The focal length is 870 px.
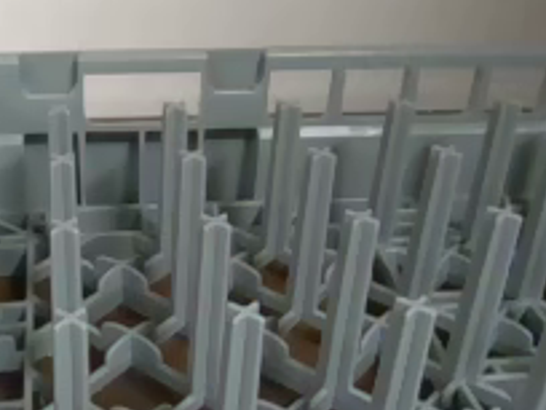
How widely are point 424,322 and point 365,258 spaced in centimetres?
5.4

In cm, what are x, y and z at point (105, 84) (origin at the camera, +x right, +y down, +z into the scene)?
(-10.2, -7.3, 51.8)

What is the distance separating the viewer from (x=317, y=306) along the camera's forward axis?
431mm

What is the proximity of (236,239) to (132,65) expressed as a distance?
0.108m

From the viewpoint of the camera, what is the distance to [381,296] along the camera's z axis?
1.385ft

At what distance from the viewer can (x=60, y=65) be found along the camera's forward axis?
419 millimetres

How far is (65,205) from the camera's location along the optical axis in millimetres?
360

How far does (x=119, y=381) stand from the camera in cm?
35.4

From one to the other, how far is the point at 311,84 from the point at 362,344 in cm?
18.8

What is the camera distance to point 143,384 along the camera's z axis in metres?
0.355

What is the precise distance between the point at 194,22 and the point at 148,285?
0.835 ft

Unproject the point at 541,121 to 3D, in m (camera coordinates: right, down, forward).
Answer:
(0.136, -0.043, 0.483)

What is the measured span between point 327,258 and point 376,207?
0.116 feet

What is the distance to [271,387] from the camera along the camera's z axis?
369 mm

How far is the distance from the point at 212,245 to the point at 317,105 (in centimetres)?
20.8

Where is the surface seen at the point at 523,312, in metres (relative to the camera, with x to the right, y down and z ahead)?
(0.111, 0.049, 0.421)

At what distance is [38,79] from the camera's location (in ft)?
1.372

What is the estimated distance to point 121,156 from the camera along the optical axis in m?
0.464
